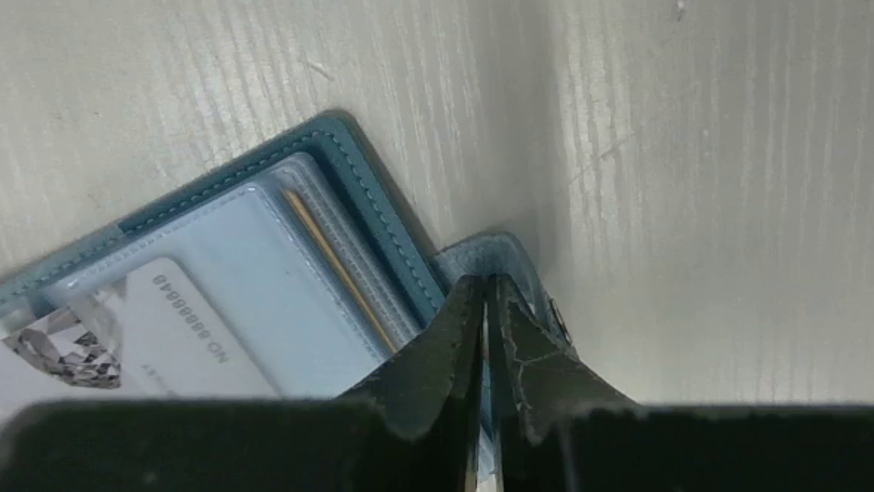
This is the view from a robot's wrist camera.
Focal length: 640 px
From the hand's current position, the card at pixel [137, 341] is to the left.
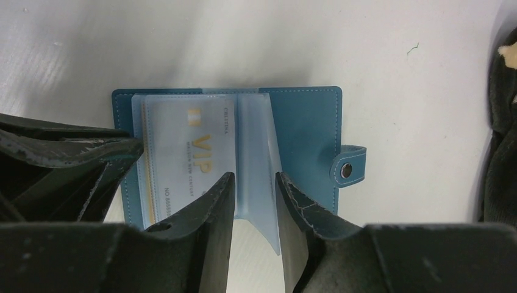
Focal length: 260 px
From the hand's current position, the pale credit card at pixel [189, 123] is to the left.
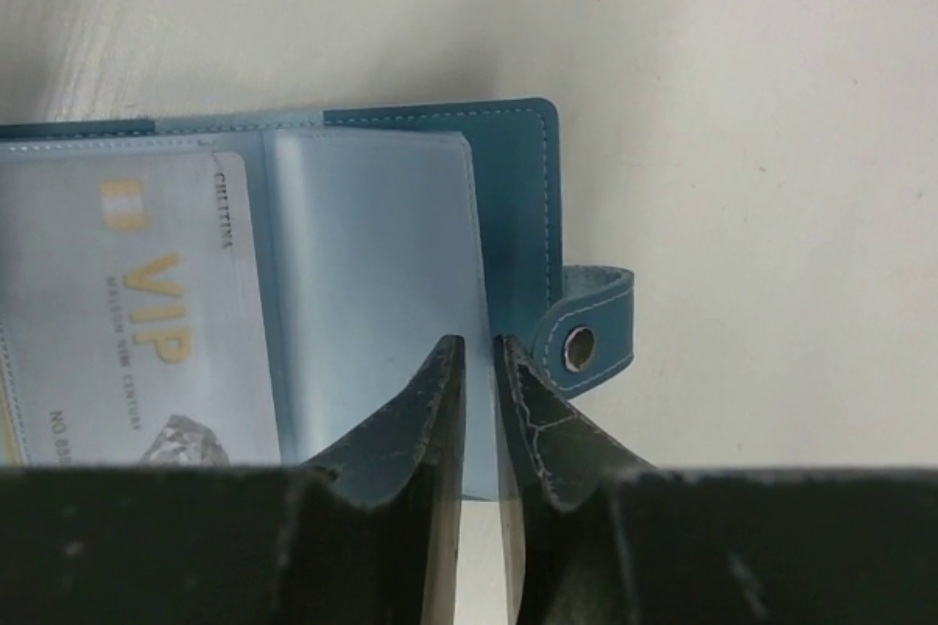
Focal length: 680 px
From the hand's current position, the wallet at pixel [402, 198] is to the left.
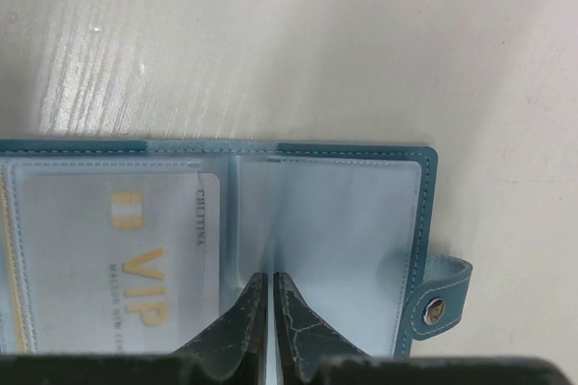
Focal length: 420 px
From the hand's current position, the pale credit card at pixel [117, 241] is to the left.
